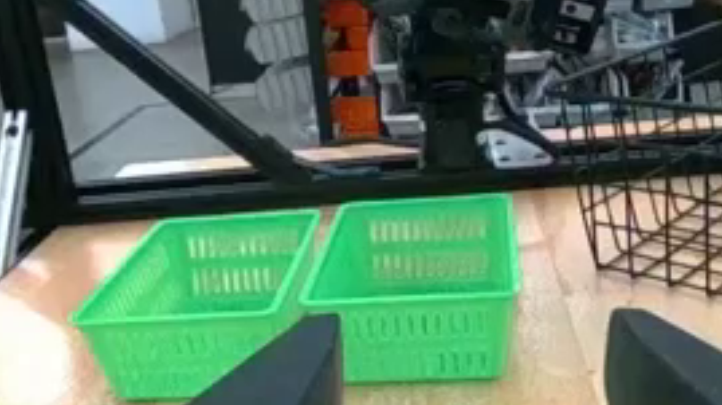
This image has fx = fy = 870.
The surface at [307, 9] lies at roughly 259.2 cm from the camera.
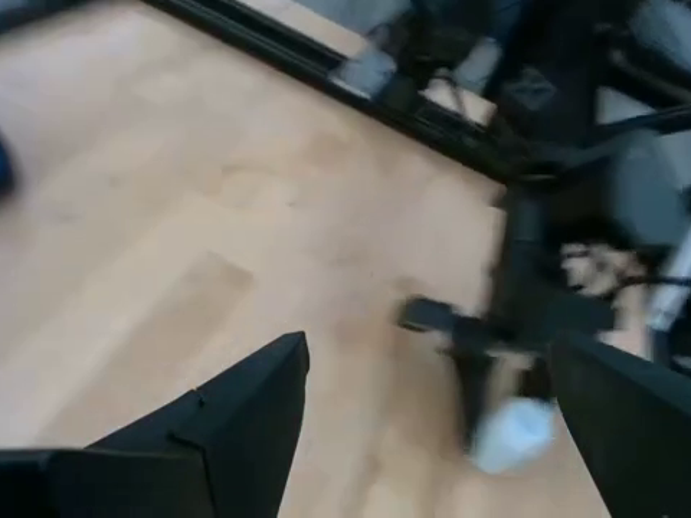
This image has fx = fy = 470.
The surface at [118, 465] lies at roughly 4.5 cm from the camera.
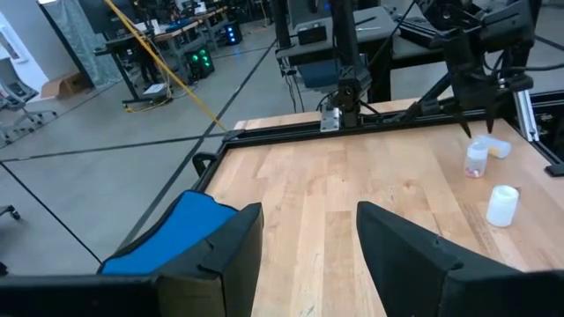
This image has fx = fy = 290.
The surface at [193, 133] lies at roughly 317.5 cm from the camera.
